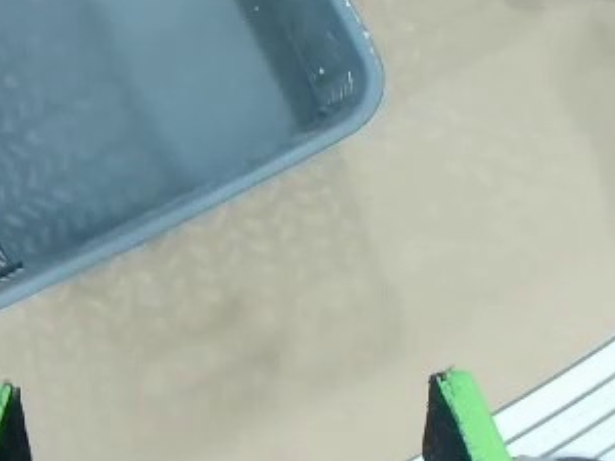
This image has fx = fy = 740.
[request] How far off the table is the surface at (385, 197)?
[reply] Its height is 0.0 centimeters.
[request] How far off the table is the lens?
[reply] It's 40.6 centimeters up.
